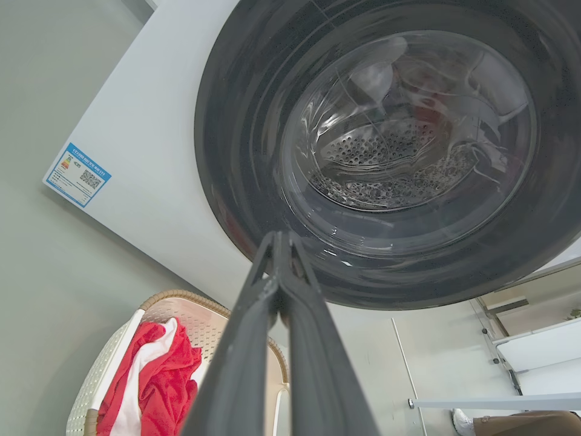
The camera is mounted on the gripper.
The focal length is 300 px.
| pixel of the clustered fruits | not found |
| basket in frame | Y |
